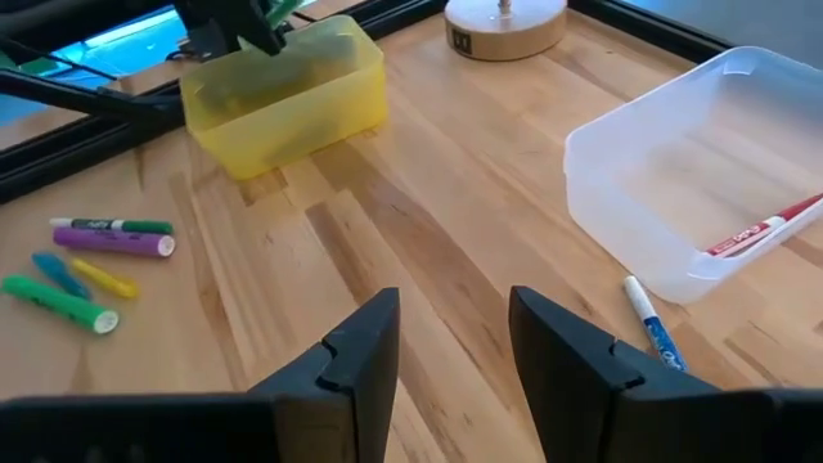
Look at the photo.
[INFO] fingertips → the blue-tipped white marker at (650, 323): 7.9 in
